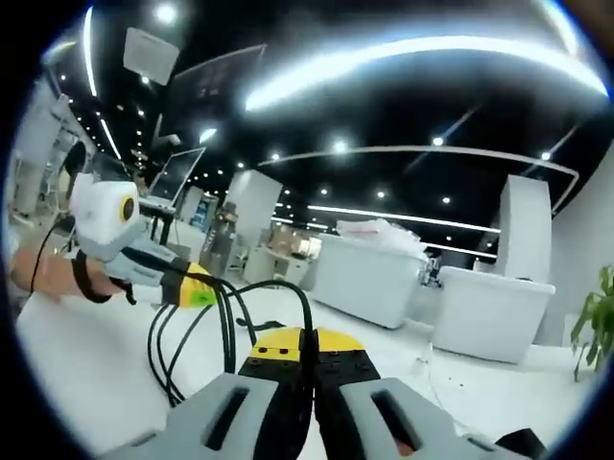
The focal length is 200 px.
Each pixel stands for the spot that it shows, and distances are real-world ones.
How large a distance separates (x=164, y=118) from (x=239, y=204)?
4.223 metres

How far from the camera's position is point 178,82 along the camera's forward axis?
2.120 feet

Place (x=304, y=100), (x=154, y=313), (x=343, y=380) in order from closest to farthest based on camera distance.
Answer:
(x=343, y=380), (x=154, y=313), (x=304, y=100)

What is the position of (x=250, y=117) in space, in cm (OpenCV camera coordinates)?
(-121.4, -212.0, 322.0)

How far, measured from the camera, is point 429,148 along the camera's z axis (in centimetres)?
235.3

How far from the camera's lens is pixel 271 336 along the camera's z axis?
9.1 cm

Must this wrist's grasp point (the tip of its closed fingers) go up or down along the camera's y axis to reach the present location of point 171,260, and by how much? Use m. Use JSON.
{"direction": "up", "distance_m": 0.023}

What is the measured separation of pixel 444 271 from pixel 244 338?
1.775ft

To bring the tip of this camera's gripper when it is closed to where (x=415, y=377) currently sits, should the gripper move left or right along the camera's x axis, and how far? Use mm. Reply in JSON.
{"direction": "right", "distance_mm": 180}

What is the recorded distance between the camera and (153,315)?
0.769 feet

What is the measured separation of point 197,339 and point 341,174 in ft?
15.026

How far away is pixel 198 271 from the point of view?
0.629 ft

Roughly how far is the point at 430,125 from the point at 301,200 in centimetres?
389.1

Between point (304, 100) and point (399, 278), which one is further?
point (304, 100)

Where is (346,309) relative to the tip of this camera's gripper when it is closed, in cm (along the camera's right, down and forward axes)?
(10.2, 23.4, 57.6)

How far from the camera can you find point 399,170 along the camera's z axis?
3.523 m

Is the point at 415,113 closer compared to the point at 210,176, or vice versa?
the point at 415,113

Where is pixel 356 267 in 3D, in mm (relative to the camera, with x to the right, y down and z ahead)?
(143, 132, 701)

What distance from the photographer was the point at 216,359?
21.3cm

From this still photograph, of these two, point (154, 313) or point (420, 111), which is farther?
point (420, 111)

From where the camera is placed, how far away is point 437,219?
4393 mm

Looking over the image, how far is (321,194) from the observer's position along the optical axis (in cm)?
534.0

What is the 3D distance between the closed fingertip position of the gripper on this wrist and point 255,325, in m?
0.326

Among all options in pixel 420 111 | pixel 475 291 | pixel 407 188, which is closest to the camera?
pixel 475 291

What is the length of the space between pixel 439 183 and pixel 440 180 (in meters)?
0.111

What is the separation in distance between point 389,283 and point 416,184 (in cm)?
373.3

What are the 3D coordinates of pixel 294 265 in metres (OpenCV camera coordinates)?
(-0.348, 0.560, 3.180)
